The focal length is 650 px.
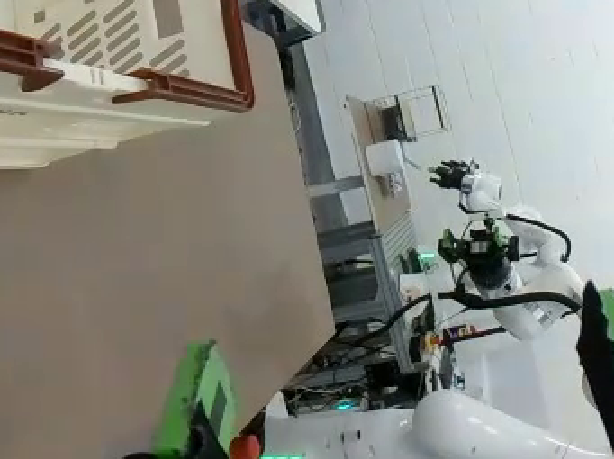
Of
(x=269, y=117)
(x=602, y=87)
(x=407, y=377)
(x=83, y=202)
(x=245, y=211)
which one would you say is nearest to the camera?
(x=83, y=202)

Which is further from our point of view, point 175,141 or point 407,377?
point 407,377

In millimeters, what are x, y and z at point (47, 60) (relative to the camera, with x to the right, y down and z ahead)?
(-107, -66, 246)

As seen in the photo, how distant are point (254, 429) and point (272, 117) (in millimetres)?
542

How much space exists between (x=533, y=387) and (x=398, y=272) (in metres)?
1.14

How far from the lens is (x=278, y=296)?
102.1 cm

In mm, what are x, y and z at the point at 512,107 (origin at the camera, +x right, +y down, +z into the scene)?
(1260, -744, 3829)

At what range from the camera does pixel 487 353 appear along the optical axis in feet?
10.84

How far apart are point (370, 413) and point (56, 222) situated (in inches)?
28.47

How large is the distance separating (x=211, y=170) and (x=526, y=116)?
3.34m

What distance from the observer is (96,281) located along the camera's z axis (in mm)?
579

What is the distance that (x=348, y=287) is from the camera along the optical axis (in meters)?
2.97

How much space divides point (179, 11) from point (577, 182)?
12.270 feet

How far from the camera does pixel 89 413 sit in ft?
1.73

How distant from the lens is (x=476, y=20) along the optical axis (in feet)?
12.54

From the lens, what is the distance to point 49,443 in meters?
0.47

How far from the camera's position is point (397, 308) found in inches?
107.41

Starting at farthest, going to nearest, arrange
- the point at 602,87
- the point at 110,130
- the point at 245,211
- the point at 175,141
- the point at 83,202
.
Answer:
the point at 602,87
the point at 245,211
the point at 175,141
the point at 83,202
the point at 110,130

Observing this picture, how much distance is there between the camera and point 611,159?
367.0 centimetres

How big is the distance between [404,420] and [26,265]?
29.07 inches

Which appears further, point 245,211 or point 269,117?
point 269,117

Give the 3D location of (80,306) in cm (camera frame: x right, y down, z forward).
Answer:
(-19.8, 7.0, 54.7)

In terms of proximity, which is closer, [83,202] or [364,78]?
[83,202]
